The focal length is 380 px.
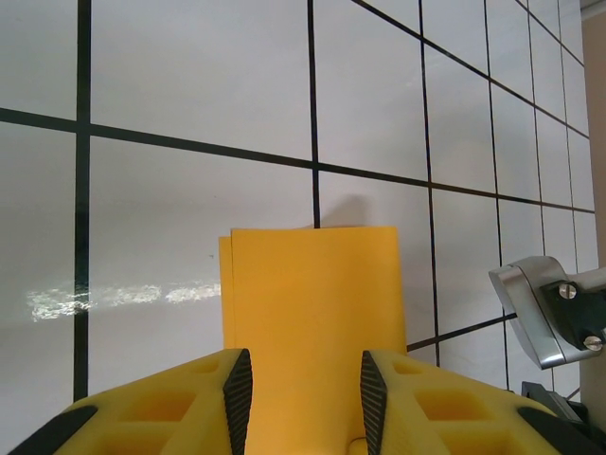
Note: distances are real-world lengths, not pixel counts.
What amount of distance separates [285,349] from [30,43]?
0.14 metres

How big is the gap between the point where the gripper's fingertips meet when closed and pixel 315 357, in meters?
0.08

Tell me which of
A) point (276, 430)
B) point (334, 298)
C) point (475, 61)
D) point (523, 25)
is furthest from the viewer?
point (523, 25)

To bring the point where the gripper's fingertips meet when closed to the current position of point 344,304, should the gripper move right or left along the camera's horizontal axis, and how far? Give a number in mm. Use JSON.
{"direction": "right", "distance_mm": 20}

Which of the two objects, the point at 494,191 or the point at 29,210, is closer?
the point at 29,210

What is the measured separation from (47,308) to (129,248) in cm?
2.9

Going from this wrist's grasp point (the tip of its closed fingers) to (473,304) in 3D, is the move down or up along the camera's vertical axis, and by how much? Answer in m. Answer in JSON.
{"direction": "down", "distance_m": 0.021}

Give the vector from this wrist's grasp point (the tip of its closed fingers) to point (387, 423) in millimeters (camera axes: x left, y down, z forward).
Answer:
(-15, 2, -25)

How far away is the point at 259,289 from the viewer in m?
0.16

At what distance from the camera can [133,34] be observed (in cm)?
13.2

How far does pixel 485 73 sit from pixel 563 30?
0.830 ft

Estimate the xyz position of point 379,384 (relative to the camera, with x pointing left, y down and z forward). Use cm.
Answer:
(-1.6, 3.1, 7.6)

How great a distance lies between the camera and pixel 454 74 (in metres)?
0.28

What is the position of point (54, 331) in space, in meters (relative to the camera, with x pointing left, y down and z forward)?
(0.074, 0.031, 0.112)

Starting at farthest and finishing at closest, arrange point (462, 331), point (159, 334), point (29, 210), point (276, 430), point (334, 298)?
1. point (462, 331)
2. point (334, 298)
3. point (276, 430)
4. point (159, 334)
5. point (29, 210)

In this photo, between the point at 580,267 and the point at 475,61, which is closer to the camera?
the point at 475,61

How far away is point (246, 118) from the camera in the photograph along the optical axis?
0.525 feet

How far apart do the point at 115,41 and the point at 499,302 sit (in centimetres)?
30.8

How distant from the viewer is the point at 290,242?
0.17 m

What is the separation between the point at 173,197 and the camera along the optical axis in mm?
138

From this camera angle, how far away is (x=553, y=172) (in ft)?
1.32

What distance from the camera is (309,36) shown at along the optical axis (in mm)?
186

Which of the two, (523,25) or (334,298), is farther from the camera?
(523,25)

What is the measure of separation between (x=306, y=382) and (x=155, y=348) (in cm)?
7.1

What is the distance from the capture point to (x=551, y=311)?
145 millimetres

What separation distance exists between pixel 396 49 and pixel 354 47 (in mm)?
41

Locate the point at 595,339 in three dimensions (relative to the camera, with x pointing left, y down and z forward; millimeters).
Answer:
(-109, 41, 137)
